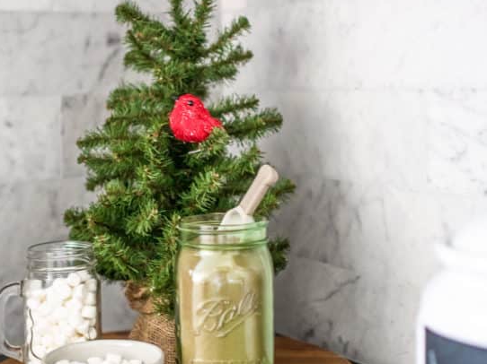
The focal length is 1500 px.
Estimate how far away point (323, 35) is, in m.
1.590
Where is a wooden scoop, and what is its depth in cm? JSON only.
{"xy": [252, 197], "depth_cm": 139.0}
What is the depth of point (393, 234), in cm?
150.6
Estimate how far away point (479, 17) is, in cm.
138.5
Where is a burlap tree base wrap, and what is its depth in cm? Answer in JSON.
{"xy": [151, 325], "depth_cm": 149.2}
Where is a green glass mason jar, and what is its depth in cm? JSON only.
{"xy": [224, 311], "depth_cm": 134.0}
